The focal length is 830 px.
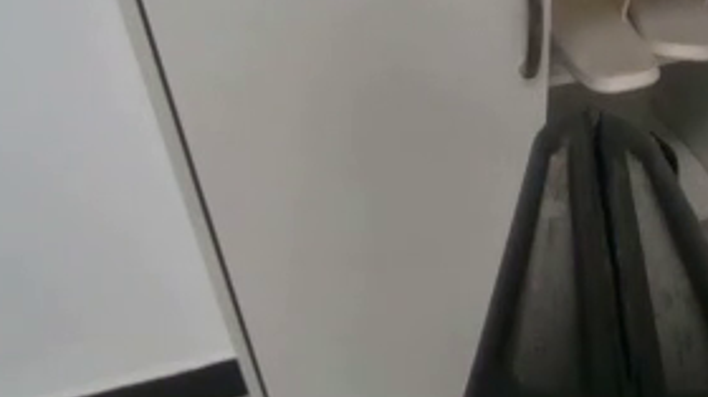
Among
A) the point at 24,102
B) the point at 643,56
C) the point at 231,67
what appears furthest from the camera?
the point at 24,102

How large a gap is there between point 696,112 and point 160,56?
580 millimetres

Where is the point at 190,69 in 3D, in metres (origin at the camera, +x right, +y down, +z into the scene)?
(-0.087, -0.072, 0.486)

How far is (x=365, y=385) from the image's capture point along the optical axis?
2.359ft

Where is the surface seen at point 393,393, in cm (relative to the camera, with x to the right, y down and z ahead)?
(3.6, 17.0, 73.5)

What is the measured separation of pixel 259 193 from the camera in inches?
21.81

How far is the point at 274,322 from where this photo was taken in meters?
0.64

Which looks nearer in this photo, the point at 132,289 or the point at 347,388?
the point at 347,388

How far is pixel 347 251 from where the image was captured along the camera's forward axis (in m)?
0.61

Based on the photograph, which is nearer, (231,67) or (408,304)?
(231,67)

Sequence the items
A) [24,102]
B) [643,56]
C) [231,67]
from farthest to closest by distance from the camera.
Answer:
[24,102], [643,56], [231,67]

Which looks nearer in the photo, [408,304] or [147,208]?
[408,304]

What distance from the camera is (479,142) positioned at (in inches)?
22.43

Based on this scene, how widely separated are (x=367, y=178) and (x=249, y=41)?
0.13 m

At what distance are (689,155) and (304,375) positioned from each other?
46.6cm

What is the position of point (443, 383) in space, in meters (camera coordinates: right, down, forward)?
(0.082, 0.166, 0.748)

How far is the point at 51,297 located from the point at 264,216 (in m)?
0.47

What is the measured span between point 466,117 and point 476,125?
0.036ft

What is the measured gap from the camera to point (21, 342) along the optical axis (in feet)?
3.25

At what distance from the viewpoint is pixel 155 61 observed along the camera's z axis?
47.6cm

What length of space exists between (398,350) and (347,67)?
0.28 metres

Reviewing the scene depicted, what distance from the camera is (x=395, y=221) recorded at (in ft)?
1.96

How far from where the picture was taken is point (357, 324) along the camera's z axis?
2.176ft
